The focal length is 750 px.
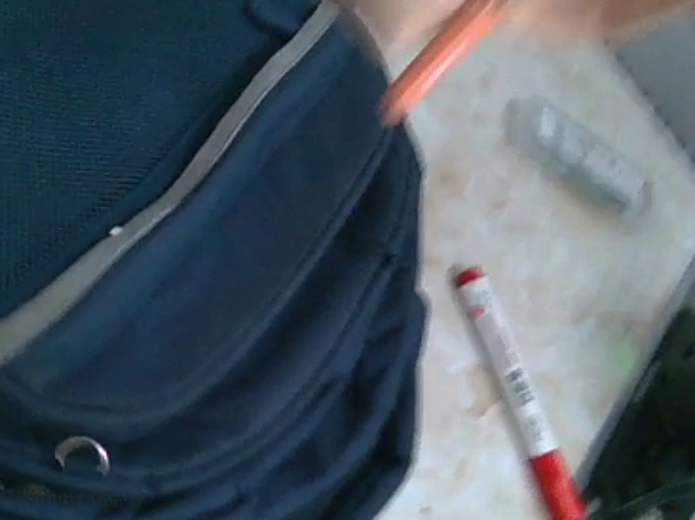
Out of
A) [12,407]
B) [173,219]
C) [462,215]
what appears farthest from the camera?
[462,215]

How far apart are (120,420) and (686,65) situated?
2.155ft

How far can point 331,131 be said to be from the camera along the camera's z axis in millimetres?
298

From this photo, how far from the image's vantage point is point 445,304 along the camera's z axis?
42.6 cm

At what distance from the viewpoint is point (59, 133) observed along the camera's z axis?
225 millimetres

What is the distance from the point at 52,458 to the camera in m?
0.188

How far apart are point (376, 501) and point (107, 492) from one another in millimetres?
127

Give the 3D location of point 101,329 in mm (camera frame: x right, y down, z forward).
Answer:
(-69, 19, 201)

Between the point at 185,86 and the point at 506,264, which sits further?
the point at 506,264

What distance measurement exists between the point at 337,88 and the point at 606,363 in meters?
0.284

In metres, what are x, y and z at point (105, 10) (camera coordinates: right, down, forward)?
(-0.084, -0.087, 0.256)

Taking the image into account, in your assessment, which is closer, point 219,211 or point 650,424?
point 219,211

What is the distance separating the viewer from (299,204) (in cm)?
27.4

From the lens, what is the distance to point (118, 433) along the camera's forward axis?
0.647ft

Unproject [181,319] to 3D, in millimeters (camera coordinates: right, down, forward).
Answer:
(-51, 18, 224)

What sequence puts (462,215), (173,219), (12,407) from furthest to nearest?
(462,215) > (173,219) > (12,407)

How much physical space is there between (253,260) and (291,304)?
20 mm

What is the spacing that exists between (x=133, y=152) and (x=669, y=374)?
386mm

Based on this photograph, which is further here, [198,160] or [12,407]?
[198,160]

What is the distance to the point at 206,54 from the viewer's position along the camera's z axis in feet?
0.935

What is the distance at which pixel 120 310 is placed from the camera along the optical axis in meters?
0.208

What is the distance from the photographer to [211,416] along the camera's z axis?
22.3 centimetres

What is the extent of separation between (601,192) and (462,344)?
0.636ft
